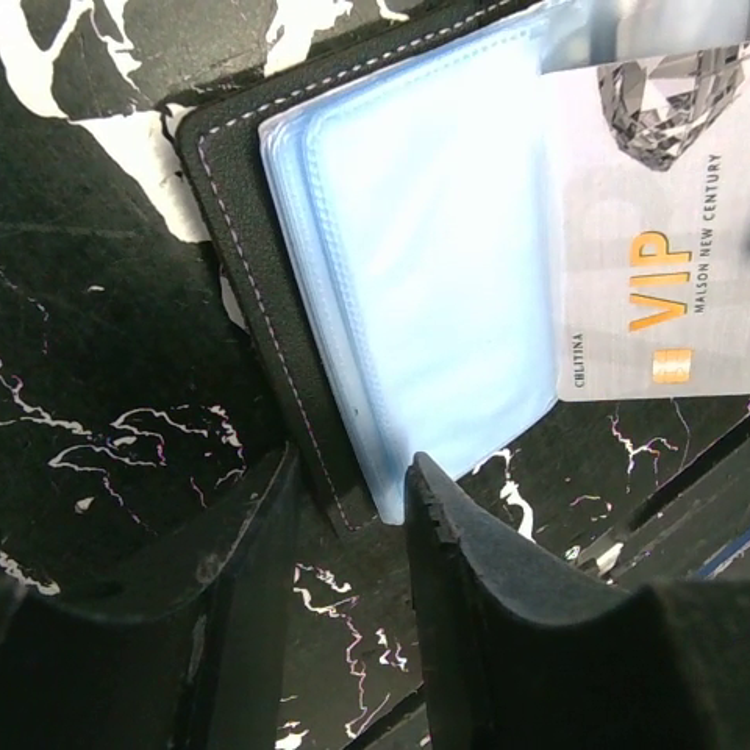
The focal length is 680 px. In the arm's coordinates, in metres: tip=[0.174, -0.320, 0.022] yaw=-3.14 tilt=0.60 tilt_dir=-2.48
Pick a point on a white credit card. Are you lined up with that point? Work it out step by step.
White credit card: pixel (699, 136)
Where the gripper would land if lowered straight down: (344, 458)
Gap right in the image ≈ 0.062 m
Gap up in the image ≈ 0.067 m
Image right, in the arm's axes = (cos(yaw), sin(yaw)) = (cos(-3.14), sin(-3.14)) = (-1.000, -0.002)
Image up, in the arm's axes = (-sin(yaw), cos(yaw)) = (0.002, -1.000)
Move = gap right × image right + gap up × image up = 0.062 × (-1.000, -0.002) + 0.067 × (0.002, -1.000) = (-0.062, -0.067) m
Target = tip + move = (0.174, -0.320) + (-0.062, -0.067) = (0.112, -0.387) m
Distance to move = √((-0.062)² + (-0.067)²) = 0.091 m
Lined up (within 0.02 m)? 0.091 ≥ 0.02, so no
